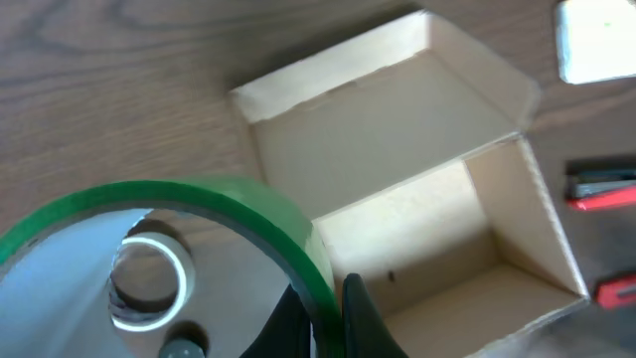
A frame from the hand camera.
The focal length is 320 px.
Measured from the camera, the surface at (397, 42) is 30.3 cm away.
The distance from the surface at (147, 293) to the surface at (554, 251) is 37.1 cm.
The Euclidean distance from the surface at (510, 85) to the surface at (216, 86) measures 26.2 cm.
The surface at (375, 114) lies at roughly 28.1 cm from the camera.
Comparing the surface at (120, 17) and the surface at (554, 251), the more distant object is the surface at (120, 17).
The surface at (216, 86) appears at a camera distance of 32.5 cm.
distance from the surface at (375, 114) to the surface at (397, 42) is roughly 8.0 cm
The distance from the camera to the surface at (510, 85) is 23.2 cm.
